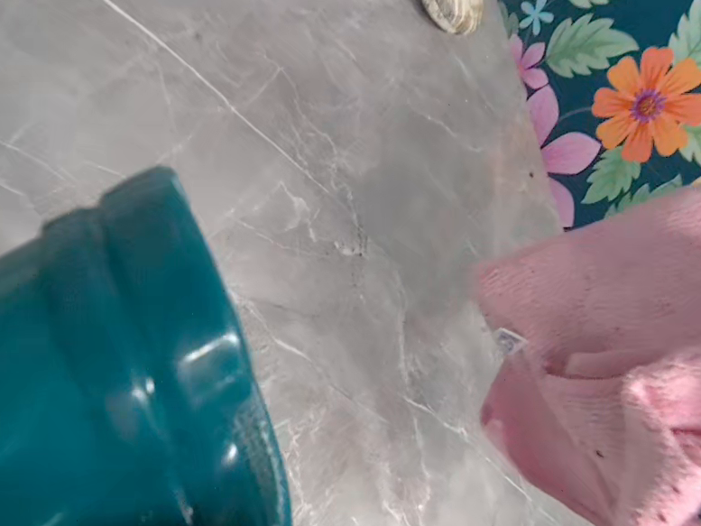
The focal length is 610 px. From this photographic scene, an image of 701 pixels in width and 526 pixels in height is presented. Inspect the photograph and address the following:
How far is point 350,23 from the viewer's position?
1.349 ft

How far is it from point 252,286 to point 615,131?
41.1 centimetres

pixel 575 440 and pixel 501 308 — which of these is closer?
pixel 575 440

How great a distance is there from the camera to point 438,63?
1.557ft

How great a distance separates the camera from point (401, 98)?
431 millimetres

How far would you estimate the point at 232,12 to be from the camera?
343 mm

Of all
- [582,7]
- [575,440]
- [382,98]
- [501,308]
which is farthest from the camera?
[582,7]

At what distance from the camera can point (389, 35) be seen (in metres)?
0.437

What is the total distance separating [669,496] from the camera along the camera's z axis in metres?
0.181

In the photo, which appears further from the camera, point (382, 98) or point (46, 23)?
point (382, 98)

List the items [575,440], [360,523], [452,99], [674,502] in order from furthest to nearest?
[452,99]
[360,523]
[575,440]
[674,502]

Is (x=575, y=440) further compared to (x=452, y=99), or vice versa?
(x=452, y=99)

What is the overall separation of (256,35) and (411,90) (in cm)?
13.2

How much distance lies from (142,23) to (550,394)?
9.84 inches

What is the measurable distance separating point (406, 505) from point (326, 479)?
62mm

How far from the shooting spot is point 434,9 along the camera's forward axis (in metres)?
0.460

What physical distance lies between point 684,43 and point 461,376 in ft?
1.094

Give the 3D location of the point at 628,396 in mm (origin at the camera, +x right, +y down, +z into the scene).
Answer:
(82, 38, 192)

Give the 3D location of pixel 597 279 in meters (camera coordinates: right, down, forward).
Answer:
(0.087, 0.006, 0.230)

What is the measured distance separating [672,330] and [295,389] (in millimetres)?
176

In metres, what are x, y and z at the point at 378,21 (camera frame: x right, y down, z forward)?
(0.016, -0.156, 0.432)

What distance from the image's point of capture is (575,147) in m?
0.605

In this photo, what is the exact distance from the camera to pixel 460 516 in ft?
1.241
